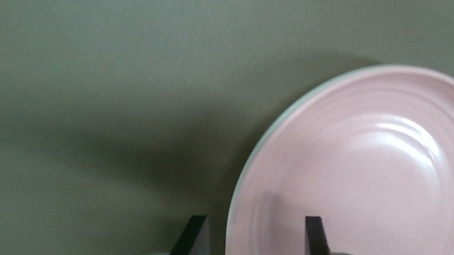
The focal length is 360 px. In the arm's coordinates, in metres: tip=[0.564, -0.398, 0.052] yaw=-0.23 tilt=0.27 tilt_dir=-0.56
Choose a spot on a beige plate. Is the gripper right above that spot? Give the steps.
Beige plate: at (258, 156)
Where the gripper would land: (242, 200)
Error right in the image ≈ 0.010 m
Error up in the image ≈ 0.025 m
Image right, in the arm's axes = (cos(yaw), sin(yaw)) = (cos(-0.23), sin(-0.23)) = (0.974, -0.228)
Image up, in the arm's axes = (-sin(yaw), cos(yaw)) = (0.228, 0.974)
Move = error right · image right + error up · image up = 0.010 · (0.974, -0.228) + 0.025 · (0.228, 0.974) = (0.015, 0.022) m
Goal = tip + move = (0.564, -0.398) + (0.015, 0.022) = (0.579, -0.376) m
Distance to move = √(0.015² + 0.022²) = 0.027 m
Lined up (within 0.02 m)? 0.027 ≥ 0.02, so no
